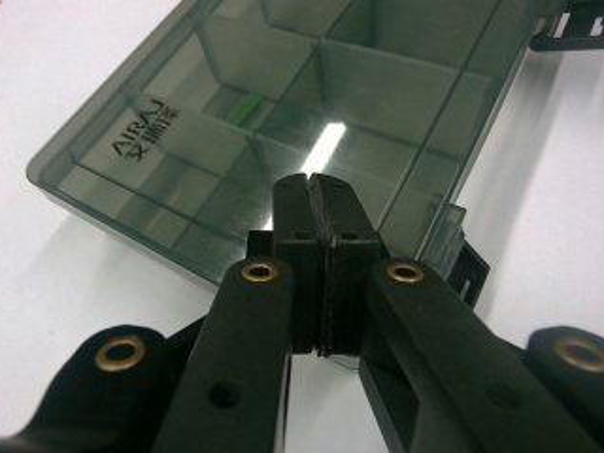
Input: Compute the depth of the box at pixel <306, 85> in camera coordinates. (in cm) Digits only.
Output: 16.0
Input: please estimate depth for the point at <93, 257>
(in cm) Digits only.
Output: 17.5
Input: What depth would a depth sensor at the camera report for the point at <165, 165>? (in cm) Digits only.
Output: 13.7
